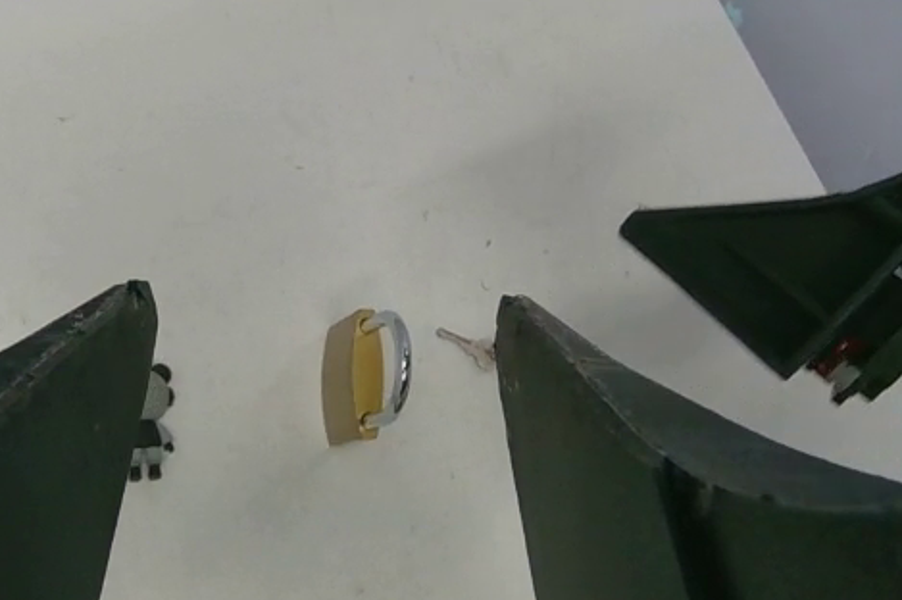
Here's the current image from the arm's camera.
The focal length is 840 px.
How far must you still advance to be level with the lock? Report lengths in cm. Reply in plain English.
=> Close to 11.4 centimetres.
Relative to my fingertips, how far to the side is the lock? Report lengths in cm. Reply in plain English.
=> That's 1.1 centimetres to the right.
